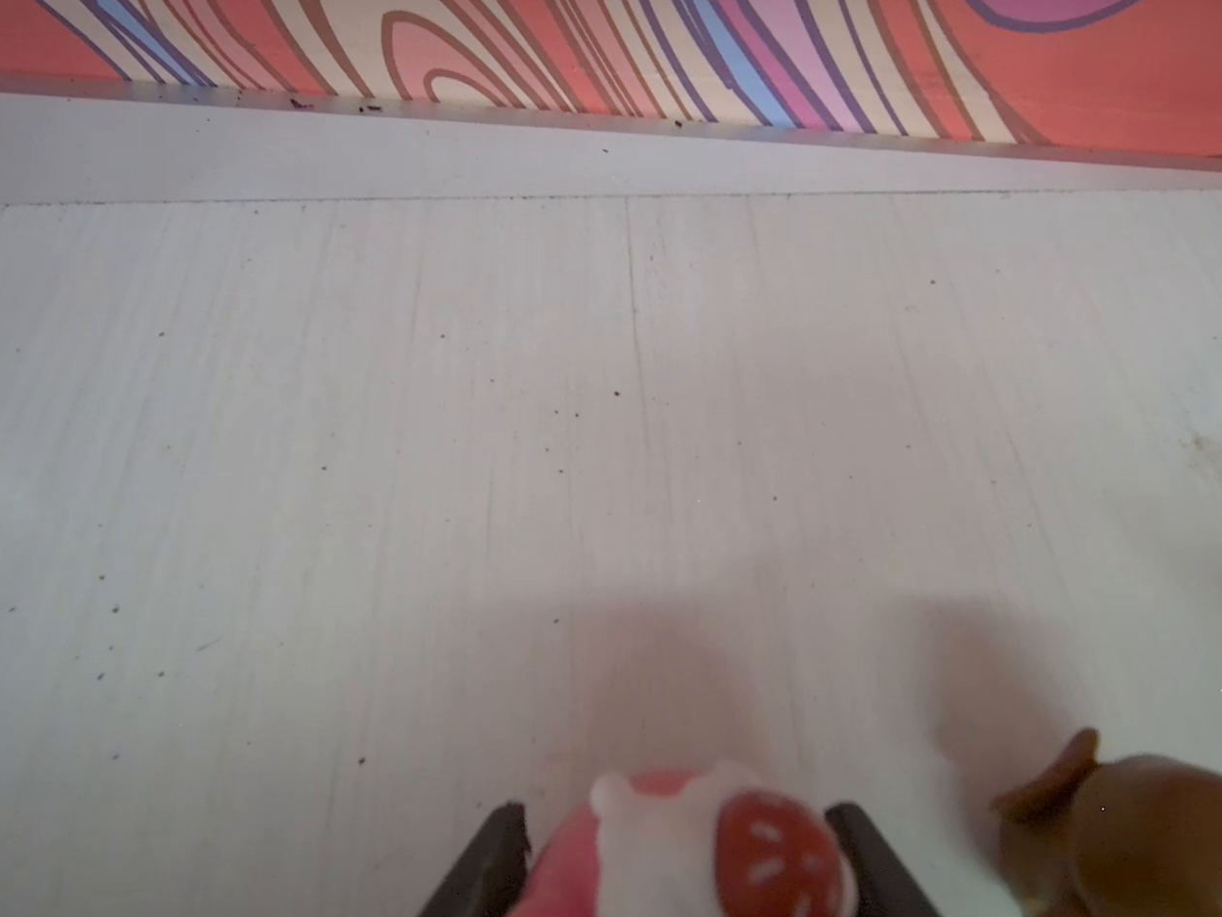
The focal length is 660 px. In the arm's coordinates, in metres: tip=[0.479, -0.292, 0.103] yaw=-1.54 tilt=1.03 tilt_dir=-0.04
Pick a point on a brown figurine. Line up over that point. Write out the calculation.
Brown figurine: at (1180, 896)
Going straight down, the gripper lands at: (673, 843)
Gap right in the picture ≈ 0.062 m
Gap up in the picture ≈ -0.007 m
Picture right, in the arm's axes = (cos(yaw), sin(yaw)) = (cos(-1.54), sin(-1.54)) = (0.031, -1.000)
Picture up, in the arm's axes = (-sin(yaw), cos(yaw)) = (1.000, 0.031)
Move = gap right × picture right + gap up × picture up = 0.062 × (0.031, -1.000) + (-0.007) × (1.000, 0.031) = (-0.005, -0.062) m
Target = tip + move = (0.479, -0.292) + (-0.005, -0.062) = (0.474, -0.354) m
Length of the move = √((-0.005)² + (-0.062)²) = 0.062 m
Already lined up (within 0.02 m)? 0.062 ≥ 0.02, so no
